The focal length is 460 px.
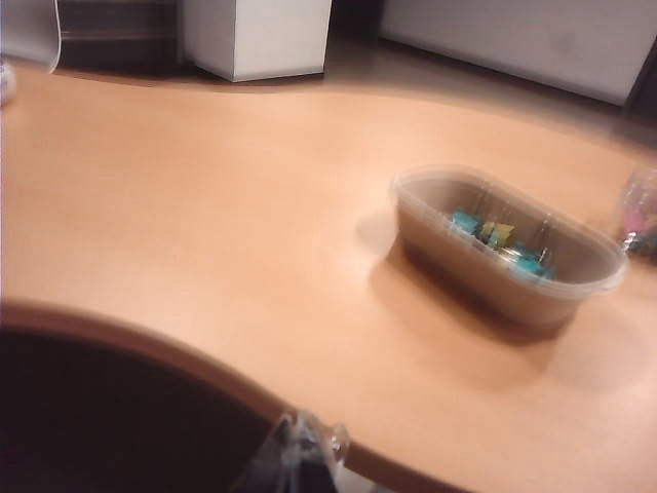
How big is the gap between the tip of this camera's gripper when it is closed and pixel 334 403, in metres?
0.172

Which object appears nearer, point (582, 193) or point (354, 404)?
point (354, 404)

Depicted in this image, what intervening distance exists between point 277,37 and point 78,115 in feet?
9.817

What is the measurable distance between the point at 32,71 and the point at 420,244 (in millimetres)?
625

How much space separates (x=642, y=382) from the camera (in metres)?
0.308

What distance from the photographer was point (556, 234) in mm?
384

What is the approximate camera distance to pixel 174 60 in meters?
3.377

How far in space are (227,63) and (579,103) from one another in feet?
9.883

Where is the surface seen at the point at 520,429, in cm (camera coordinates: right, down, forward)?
(10.3, 10.2, 26.2)

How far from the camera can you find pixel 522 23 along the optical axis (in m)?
4.438

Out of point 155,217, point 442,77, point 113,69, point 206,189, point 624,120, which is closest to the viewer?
point 155,217

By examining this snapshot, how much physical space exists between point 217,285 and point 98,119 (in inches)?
13.56

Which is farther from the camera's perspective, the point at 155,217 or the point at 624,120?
the point at 624,120

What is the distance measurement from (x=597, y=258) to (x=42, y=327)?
0.391 meters

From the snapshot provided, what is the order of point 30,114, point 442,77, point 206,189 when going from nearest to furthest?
point 206,189 < point 30,114 < point 442,77

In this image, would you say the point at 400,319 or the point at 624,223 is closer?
the point at 400,319

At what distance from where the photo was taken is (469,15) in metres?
4.679

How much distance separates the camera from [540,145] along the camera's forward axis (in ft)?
2.334

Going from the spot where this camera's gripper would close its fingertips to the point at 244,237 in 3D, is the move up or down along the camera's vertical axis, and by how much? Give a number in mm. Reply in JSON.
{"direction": "up", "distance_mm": 46}

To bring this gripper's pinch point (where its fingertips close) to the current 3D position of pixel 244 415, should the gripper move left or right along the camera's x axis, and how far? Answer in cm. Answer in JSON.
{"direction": "left", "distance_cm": 4.6}

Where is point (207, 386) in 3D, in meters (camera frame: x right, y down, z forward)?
(-0.080, 0.085, 0.287)

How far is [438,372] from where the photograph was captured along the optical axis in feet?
0.953

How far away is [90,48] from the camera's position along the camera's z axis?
2935 mm

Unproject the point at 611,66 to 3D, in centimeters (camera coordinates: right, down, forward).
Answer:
(245.0, -162.3, 418.0)

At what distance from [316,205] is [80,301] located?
224 millimetres

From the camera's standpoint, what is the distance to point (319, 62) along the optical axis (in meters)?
3.650

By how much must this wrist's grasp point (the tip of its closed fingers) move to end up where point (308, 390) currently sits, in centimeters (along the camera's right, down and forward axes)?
(-0.7, 4.3, 16.9)
